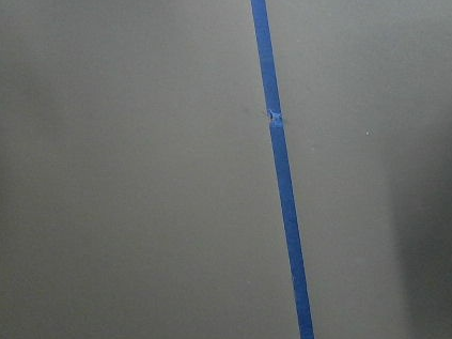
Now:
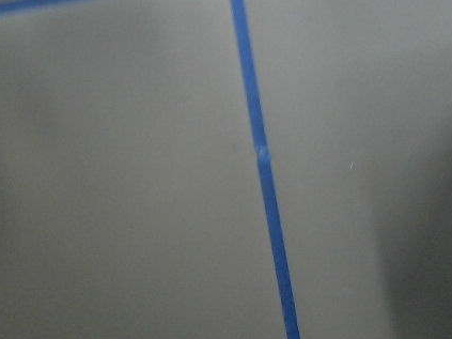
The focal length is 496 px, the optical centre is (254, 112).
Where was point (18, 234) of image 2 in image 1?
[28, 91]
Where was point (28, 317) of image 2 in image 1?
[33, 180]
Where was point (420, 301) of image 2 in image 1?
out of view
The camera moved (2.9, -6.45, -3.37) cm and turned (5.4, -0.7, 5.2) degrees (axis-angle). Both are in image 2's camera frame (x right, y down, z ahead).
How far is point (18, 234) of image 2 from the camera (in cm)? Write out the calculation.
Same point in image 1: (28, 91)
Lens distortion: small
With the camera's turn undone = (28, 91) rotated by (-5.4, 0.7, -5.2) degrees = (36, 158)
Disparity in y = 158 - 234 = -76 px
Pixels from centre = 158 - 112 = 46 px
Depth = (focal length * move down - pixels from centre * move ahead) / disparity = (496 * (-6.45) - 46 * (-3.37)) / (-76) = (-3199.2 - (-155.02)) / (-76) = -3044.18 / (-76) = 40.1 cm
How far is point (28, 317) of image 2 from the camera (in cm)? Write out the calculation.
Same point in image 1: (33, 180)
Lens distortion: small
With the camera's turn undone = (33, 180) rotated by (-5.4, 0.7, -5.2) degrees = (45, 248)
Disparity in y = 248 - 317 = -69 px
Pixels from centre = 248 - 112 = 136 px
Depth = (focal length * move down - pixels from centre * move ahead) / disparity = (496 * (-6.45) - 136 * (-3.37)) / (-69) = (-3199.2 - (-458.32)) / (-69) = -2740.88 / (-69) = 39.7 cm
